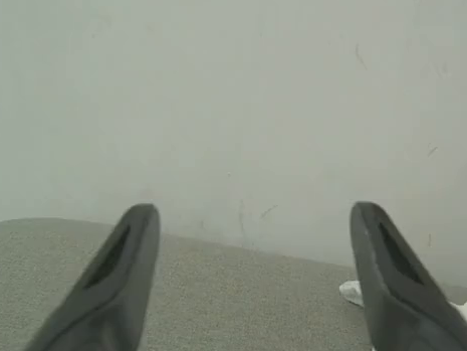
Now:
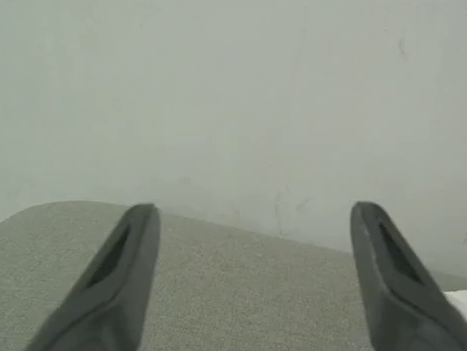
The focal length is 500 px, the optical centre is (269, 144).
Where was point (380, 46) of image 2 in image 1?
[337, 52]
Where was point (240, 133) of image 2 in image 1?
[200, 142]
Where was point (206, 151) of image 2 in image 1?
[166, 162]
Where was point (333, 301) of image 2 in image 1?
[296, 311]
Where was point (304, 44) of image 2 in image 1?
[262, 52]
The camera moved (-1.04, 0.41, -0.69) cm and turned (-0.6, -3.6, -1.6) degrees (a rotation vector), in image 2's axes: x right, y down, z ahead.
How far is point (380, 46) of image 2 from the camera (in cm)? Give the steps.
Match in image 1: (337, 52)
Lens distortion: small
With the camera's turn undone = (337, 52) rotated by (0.6, 3.6, 1.6) degrees = (372, 48)
Shift in x = 372 - 380 = -8 px, too small to triangulate
Depth: about 60.4 cm
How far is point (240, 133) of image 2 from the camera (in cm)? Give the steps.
Match in image 1: (200, 142)
Lens distortion: small
With the camera's turn undone = (200, 142) rotated by (0.6, 3.6, 1.6) degrees = (232, 135)
Shift in x = 232 - 240 = -8 px, too small to triangulate
Depth: about 67.3 cm
